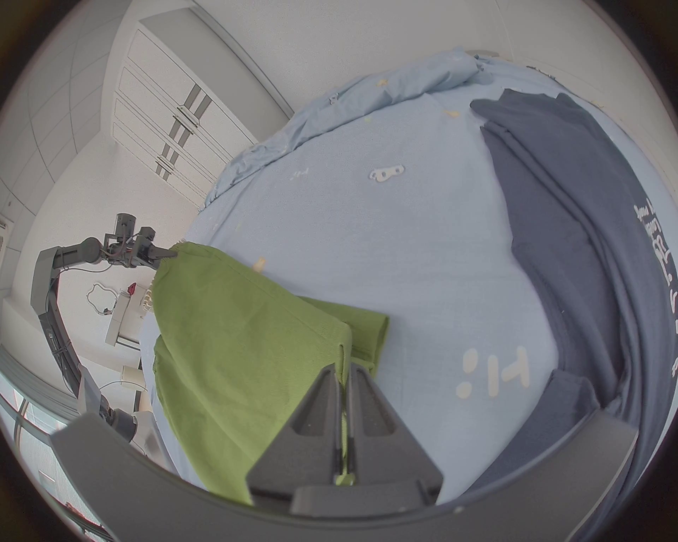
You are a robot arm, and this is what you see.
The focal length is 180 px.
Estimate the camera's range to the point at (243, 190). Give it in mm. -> Estimated at 601 millimetres.
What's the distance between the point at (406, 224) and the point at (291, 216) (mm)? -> approx 199 millimetres
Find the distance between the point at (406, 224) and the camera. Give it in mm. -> Close to 174 millimetres.
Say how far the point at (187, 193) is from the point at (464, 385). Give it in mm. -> Approximately 2685 millimetres.
